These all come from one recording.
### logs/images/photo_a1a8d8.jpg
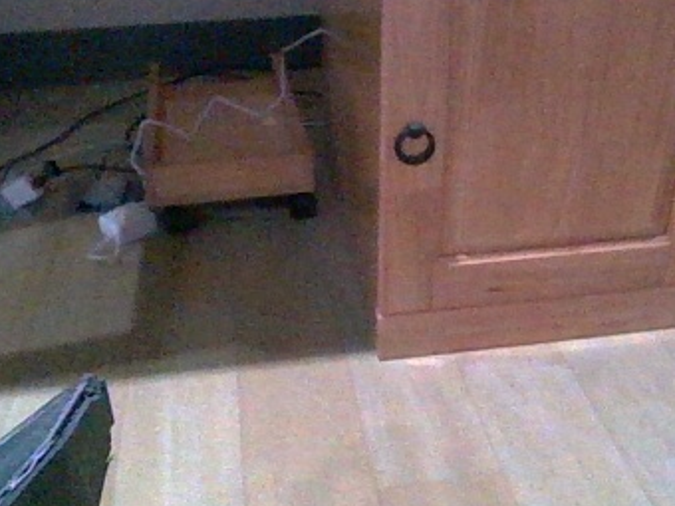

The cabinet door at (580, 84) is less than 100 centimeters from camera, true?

Yep.

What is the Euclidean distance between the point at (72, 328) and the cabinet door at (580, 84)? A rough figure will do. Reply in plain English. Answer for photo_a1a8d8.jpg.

It's about 69 centimeters.

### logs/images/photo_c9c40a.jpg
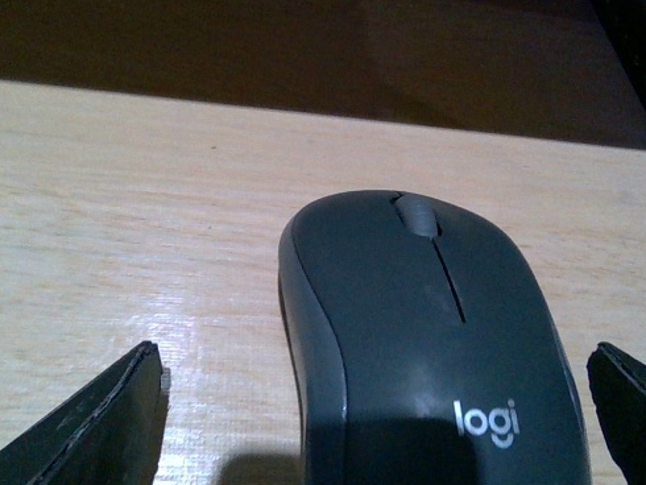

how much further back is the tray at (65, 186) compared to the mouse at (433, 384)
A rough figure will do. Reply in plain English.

Roughly 5 centimeters.

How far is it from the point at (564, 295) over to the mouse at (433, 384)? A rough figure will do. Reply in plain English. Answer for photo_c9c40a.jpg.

The distance is about 8 centimeters.

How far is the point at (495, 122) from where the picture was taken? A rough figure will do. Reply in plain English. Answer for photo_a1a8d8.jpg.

The point at (495, 122) sits about 80 centimeters away.

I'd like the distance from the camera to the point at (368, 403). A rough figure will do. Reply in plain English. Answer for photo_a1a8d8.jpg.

About 89 centimeters.

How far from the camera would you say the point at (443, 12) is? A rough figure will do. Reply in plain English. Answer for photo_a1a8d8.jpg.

That's 74 centimeters.

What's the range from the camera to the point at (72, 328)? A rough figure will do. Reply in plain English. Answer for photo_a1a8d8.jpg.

It's 104 centimeters away.

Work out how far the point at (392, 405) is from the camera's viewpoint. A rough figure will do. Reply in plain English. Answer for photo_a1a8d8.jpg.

Estimated at 89 centimeters.

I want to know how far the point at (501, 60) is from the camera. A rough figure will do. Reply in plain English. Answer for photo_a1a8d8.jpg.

That's 77 centimeters.

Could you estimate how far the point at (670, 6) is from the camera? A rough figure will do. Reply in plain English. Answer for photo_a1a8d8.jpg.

It's roughly 76 centimeters from the lens.

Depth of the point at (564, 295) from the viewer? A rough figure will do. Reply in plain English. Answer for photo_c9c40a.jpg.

The point at (564, 295) sits about 15 centimeters away.

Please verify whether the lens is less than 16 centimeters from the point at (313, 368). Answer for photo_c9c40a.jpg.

Yep.

